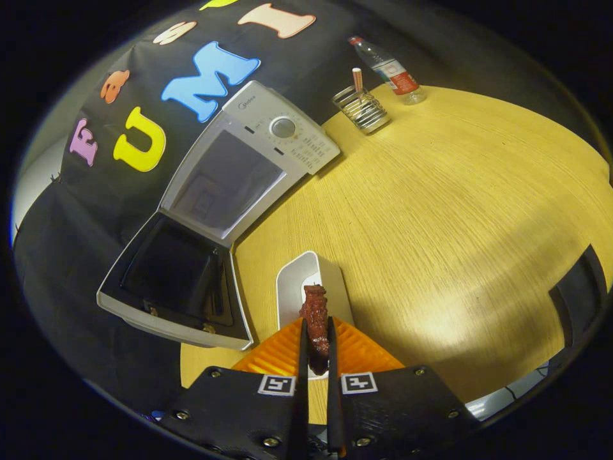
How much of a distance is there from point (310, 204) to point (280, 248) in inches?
4.06

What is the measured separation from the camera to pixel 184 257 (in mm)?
342

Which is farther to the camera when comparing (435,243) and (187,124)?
(187,124)

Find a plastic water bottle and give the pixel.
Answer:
(392, 71)

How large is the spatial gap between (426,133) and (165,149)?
0.908 metres

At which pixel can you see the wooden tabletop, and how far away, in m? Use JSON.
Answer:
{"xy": [446, 223], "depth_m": 0.177}

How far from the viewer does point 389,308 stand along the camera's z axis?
0.598 ft

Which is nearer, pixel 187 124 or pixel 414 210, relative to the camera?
pixel 414 210

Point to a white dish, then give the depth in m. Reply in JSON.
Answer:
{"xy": [296, 287], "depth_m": 0.250}

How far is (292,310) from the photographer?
0.223m

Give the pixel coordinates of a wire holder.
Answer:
(361, 108)

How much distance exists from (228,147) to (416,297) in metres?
0.403

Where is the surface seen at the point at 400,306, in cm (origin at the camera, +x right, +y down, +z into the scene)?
(9.0, 8.4, 17.5)

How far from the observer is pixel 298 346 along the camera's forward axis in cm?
9.5

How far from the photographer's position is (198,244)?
42.3 centimetres

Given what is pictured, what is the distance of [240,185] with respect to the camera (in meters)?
0.429

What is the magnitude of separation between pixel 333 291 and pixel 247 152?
328 mm

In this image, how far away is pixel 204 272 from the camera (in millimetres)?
352

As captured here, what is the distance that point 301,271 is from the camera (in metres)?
0.246

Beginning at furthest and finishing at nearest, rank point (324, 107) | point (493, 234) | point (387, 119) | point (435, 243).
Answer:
point (324, 107) > point (387, 119) > point (435, 243) > point (493, 234)

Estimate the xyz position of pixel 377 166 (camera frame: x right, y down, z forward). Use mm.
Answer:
(105, -111, 291)
